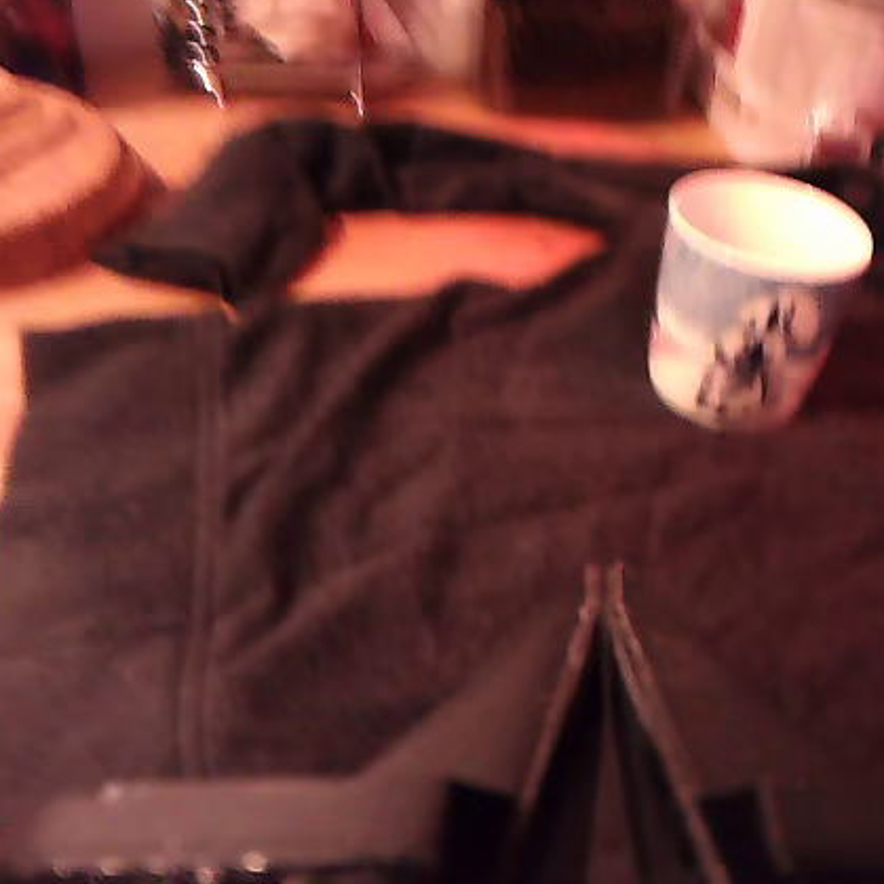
<question>Would you mind estimating how wide the cup at 752,300 is? Measure in inches.</question>
<answer>Around 2.9 inches.</answer>
<question>Compute the real length of the cup at 752,300. Measure in inches.</question>
<answer>Around 4.4 inches.</answer>
<question>In this picture, how far from the camera is the cloth at 366,505? Measure in inches.</question>
<answer>Around 13.1 inches.</answer>
<question>Camera distance of the cup at 752,300? Measure in inches.</question>
<answer>Around 14.3 inches.</answer>
